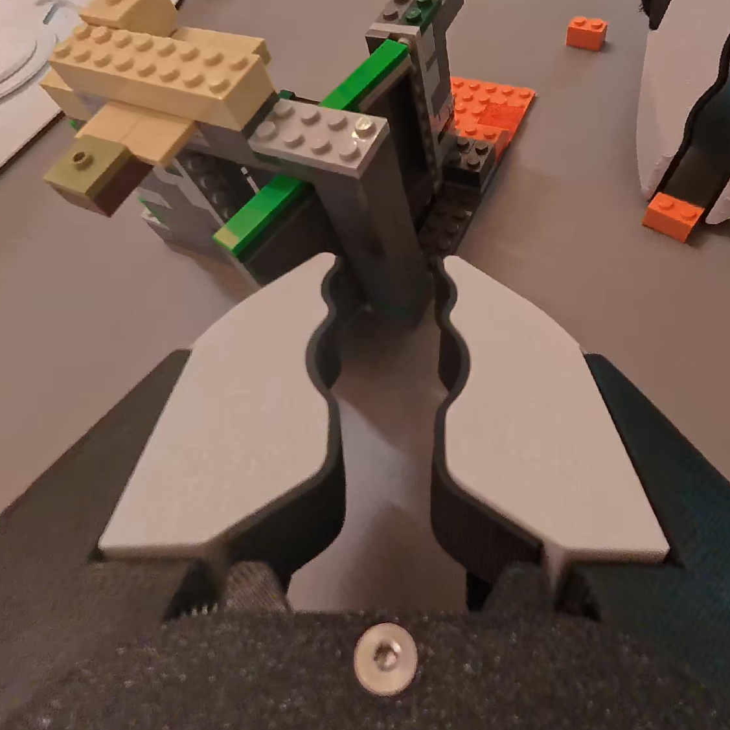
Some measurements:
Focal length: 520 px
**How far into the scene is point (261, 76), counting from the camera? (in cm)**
Its depth is about 12.1 cm.

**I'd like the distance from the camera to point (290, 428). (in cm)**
It's roughly 8.0 cm from the lens.

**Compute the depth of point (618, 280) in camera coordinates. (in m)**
Maybe 0.177 m.

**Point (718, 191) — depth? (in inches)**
I'd estimate 6.5 in.

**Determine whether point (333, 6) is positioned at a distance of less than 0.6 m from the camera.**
yes

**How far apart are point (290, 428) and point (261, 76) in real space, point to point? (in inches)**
Close to 3.5 in.

